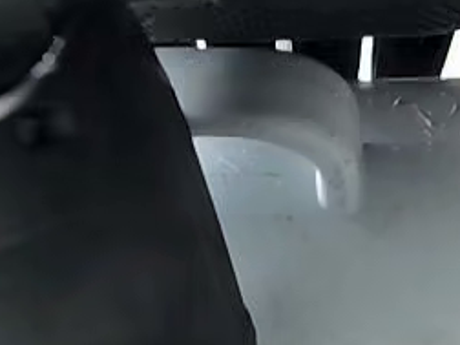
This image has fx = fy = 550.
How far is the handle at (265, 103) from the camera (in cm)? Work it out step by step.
True span ~ 3.1 cm
Endpoints: (198, 67), (361, 156)
Apparent span = sqrt((361 - 198)**2 + (156 - 67)**2) = 186 px
Depth = focal length * true span / apparent span = 550 * 3.1 / 186 = 9.2 cm
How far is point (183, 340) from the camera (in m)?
0.062
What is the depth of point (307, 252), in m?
0.096
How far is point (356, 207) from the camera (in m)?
0.097
